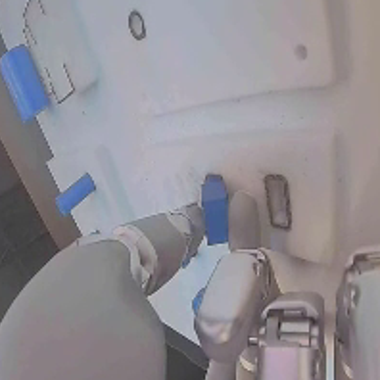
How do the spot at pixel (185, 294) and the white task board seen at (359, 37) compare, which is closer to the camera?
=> white task board seen at (359, 37)
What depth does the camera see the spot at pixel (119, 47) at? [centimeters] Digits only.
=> 14.3
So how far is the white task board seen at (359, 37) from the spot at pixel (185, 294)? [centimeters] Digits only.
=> 22.5
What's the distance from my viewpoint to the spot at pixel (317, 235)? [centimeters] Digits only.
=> 10.7
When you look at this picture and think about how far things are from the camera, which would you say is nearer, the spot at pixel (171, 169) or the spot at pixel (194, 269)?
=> spot at pixel (171, 169)
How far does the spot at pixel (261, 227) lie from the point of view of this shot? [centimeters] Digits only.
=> 13.0
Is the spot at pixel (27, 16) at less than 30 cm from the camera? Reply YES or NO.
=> YES
